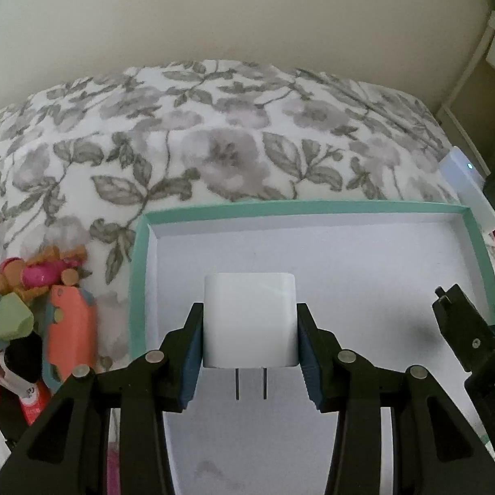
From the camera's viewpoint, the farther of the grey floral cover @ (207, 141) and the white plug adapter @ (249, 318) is the grey floral cover.
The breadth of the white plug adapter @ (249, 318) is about 3.9 centimetres.
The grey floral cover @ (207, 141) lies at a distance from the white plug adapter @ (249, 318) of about 15.6 centimetres.
